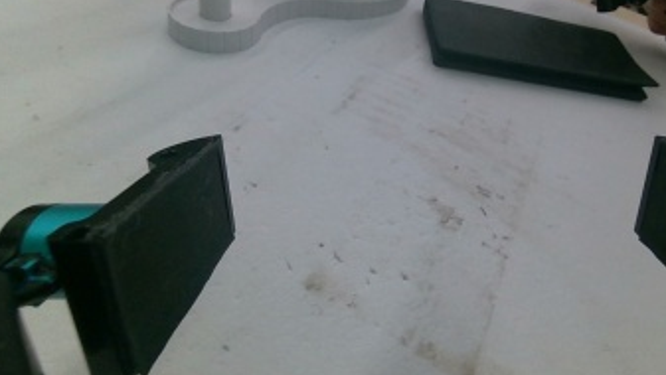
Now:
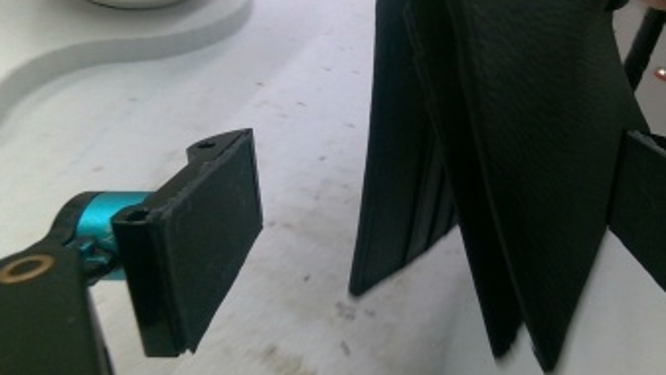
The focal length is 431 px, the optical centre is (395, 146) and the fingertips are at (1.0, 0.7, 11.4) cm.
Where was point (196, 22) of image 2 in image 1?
out of view
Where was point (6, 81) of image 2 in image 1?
[264, 15]
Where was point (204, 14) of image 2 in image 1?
out of view
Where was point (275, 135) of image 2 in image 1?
[430, 81]
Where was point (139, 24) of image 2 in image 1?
out of view
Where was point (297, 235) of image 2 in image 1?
[449, 142]
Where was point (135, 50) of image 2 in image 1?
[334, 10]
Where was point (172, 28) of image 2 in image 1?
out of view
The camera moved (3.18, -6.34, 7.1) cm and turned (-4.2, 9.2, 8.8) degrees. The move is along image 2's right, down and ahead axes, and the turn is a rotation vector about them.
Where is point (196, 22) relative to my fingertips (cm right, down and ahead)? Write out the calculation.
Match in image 1: out of view, so can't triangulate
Estimated depth ~ 27.0 cm
Right of the camera = (x - centre x) * depth / focal length = (196 - 395) * 27.0 / 431 = -12.5 cm
Down from the camera = (y - centre y) * depth / focal length = (22 - 146) * 27.0 / 431 = -7.8 cm
Offset = (right, down, depth) - fingertips = (-12.5, -7.8, 27.0) - (1.0, 0.7, 11.4) = (-13.5, -8.5, 15.6) cm
Between the fingers? no
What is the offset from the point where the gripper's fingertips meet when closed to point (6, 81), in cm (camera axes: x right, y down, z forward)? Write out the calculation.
Match in image 1: (264, 15)
Lens distortion: small
Corrected for the turn = (264, 15) rotated by (4.2, -9.2, -8.8) degrees = (156, -1)
Shift in x = 156 - 6 = 150 px
Pixels from centre = 156 - 395 = -239 px
Depth = (focal length * move right - pixels from centre * move ahead) / shift = (431 * 3.18 - (-239) * 7.1) / 150 = (1370.58 - (-1696.9)) / 150 = 3067.48 / 150 = 20.4 cm
Right of the camera ~ -18.6 cm
Down from the camera ~ -3.1 cm
Offset = (right, down, depth) - fingertips = (-18.6, -3.1, 20.4) - (1.0, 0.7, 11.4) = (-19.6, -3.8, 9.0) cm
Between the fingers? no
